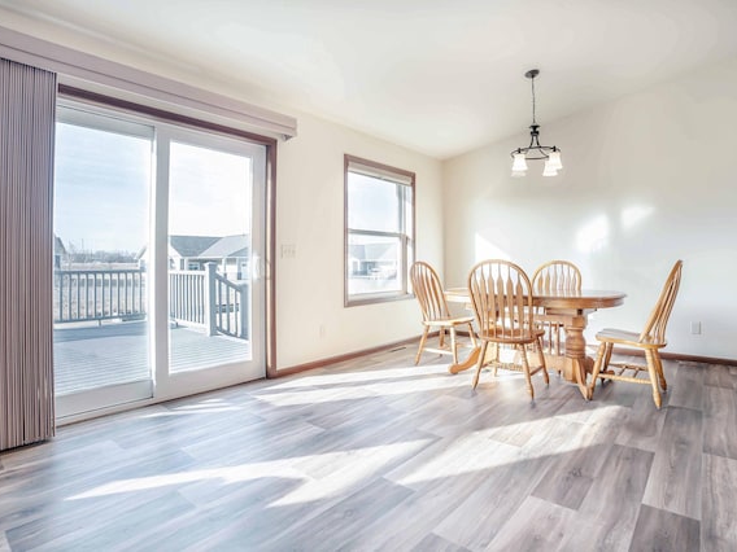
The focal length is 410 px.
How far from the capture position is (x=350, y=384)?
325cm

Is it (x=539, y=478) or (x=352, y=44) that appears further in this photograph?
(x=352, y=44)

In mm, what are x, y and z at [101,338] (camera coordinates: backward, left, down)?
(-2614, 1710, 404)

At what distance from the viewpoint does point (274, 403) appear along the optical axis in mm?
2818

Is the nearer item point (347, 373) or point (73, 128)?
point (73, 128)

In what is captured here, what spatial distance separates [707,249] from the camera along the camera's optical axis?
3916mm

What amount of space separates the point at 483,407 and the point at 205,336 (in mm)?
2087

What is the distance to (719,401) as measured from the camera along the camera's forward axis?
2.83 m

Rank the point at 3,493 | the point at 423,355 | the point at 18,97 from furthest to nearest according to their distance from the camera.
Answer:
the point at 423,355
the point at 18,97
the point at 3,493

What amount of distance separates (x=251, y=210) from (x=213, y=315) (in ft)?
2.95

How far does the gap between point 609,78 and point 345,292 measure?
3.20m

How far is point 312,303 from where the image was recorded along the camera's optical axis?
3.79 metres

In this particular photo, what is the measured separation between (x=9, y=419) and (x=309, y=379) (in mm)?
1903

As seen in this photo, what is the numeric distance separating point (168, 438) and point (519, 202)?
437cm

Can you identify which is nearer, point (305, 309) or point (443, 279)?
point (305, 309)

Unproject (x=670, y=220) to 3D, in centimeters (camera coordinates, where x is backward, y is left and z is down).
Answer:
(-408, -298, -54)

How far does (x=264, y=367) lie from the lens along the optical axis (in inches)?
136

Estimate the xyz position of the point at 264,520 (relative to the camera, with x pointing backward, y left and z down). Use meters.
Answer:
(-1.53, 0.39, 0.92)

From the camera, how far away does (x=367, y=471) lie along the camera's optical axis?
74.4 inches

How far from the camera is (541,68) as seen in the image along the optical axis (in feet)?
11.5

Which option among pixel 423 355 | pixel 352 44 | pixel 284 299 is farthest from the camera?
pixel 423 355

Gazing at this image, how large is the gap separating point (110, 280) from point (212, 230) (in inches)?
30.7

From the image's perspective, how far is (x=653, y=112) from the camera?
4.15 meters
